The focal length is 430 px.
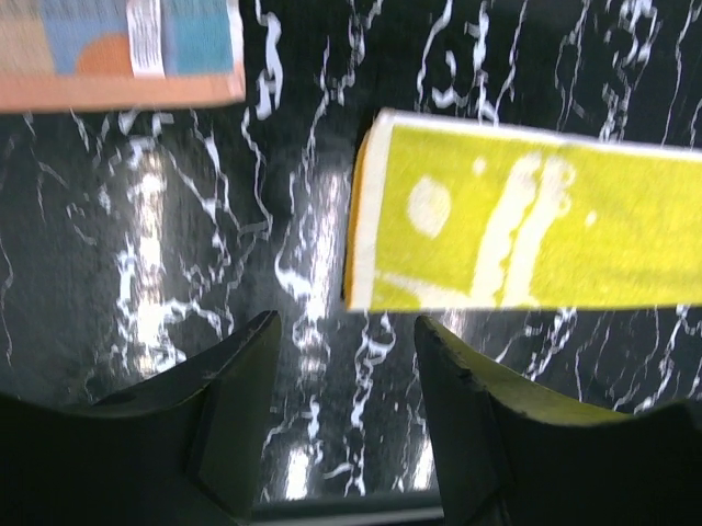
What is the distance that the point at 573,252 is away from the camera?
31.5cm

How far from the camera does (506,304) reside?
31.9 cm

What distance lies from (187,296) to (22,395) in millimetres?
115

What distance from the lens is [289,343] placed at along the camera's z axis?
0.952 feet

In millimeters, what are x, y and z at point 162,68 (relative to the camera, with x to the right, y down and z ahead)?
(-99, -103, 220)

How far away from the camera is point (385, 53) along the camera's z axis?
252 millimetres

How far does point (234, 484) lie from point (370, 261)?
0.201 meters

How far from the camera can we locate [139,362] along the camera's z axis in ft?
0.881

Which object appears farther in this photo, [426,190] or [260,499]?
[260,499]

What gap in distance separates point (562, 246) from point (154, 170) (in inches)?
10.94

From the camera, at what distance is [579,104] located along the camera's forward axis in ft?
0.961

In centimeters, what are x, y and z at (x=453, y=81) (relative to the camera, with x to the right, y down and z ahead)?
(6.3, -11.6, 26.7)

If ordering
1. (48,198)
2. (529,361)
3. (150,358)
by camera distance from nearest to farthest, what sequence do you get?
(48,198) → (150,358) → (529,361)

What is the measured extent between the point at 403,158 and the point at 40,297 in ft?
0.756

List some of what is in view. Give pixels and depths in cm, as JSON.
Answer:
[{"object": "orange towel", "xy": [121, 55], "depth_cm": 21.4}]

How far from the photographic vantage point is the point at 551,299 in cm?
32.7

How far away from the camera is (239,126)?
0.799 feet

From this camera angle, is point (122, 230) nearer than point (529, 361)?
Yes
